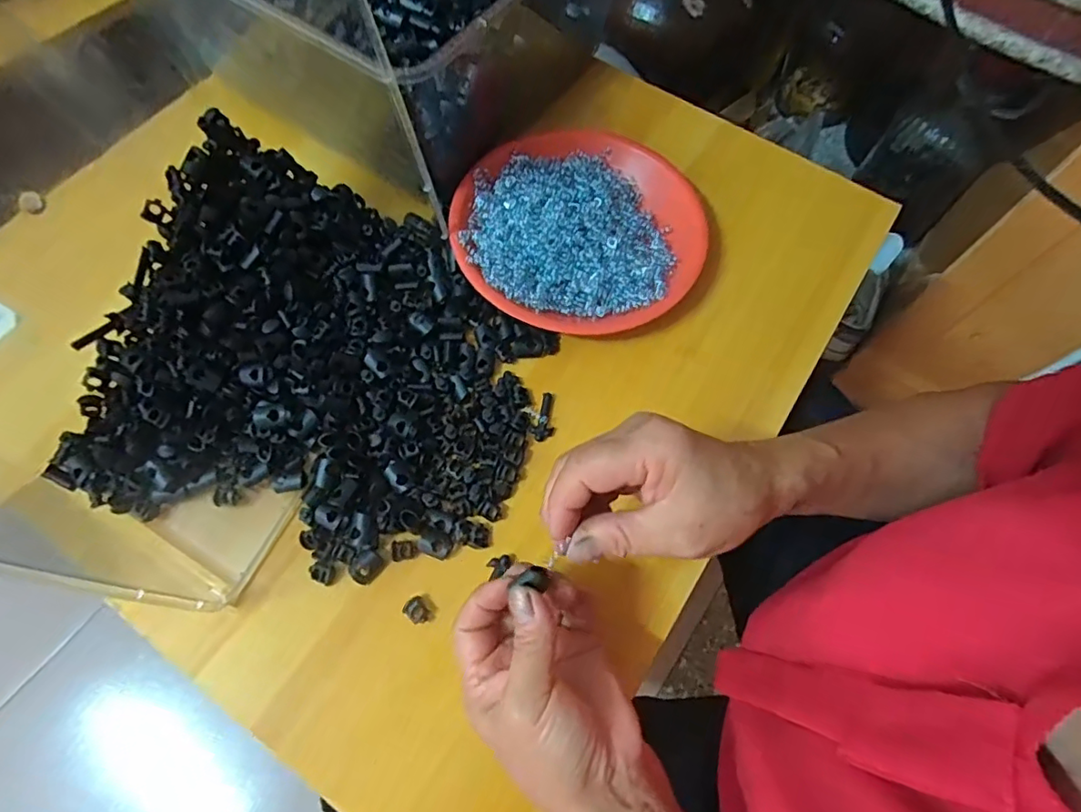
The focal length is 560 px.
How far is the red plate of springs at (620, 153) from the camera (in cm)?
43.6
